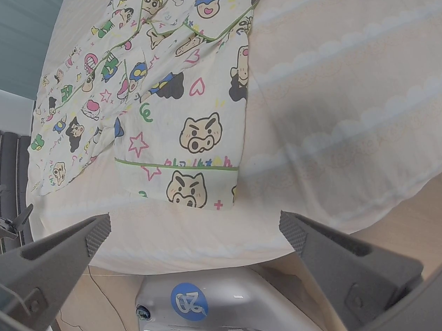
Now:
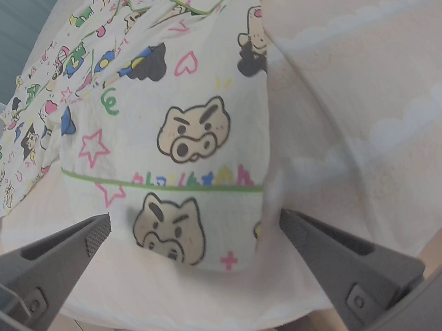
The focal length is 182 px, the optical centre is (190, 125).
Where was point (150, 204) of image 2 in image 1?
[176, 177]
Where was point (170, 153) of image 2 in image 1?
[187, 147]
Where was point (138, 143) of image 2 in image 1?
[168, 141]
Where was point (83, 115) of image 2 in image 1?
[129, 123]
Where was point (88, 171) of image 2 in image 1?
[136, 159]
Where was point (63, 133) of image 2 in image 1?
[116, 136]
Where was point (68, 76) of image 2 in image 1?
[105, 80]
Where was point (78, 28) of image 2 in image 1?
[102, 39]
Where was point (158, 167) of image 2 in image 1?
[180, 155]
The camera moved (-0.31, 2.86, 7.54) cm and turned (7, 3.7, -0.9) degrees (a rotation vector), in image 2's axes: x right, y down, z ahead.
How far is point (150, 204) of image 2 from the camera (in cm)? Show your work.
Match in image 1: (176, 177)
Lens distortion: too large to triangulate
Estimated depth ≈ 10.6 cm
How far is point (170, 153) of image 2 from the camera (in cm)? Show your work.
Match in image 1: (187, 147)
Lens distortion: small
Corrected for the turn = (187, 147) rotated by (-7, -3.7, 0.9) degrees = (174, 170)
Shift in y = 170 − 153 = 17 px
Pixels from centre = 170 − 125 = 45 px
Depth = (focal length × move down − pixels from centre × move ahead) ÷ shift = (182 × 2.86 − 45 × 7.54) ÷ 17 = (520.52 − 339.3) ÷ 17 = 181.22 ÷ 17 = 10.7 cm
